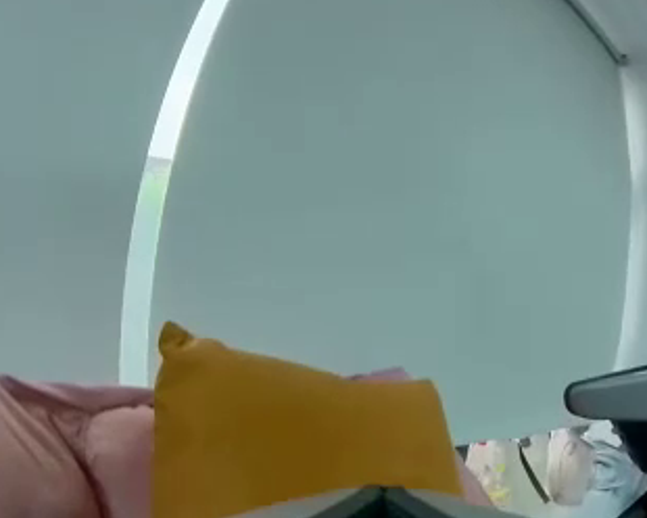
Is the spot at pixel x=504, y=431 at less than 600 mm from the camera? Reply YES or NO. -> NO
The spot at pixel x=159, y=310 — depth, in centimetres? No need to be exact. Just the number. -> 55
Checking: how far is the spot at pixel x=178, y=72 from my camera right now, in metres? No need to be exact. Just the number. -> 0.58
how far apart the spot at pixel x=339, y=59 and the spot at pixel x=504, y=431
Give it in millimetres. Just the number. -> 1110
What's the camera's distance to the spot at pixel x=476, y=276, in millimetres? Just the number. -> 769
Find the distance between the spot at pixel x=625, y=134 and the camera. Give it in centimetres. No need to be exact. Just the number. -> 114
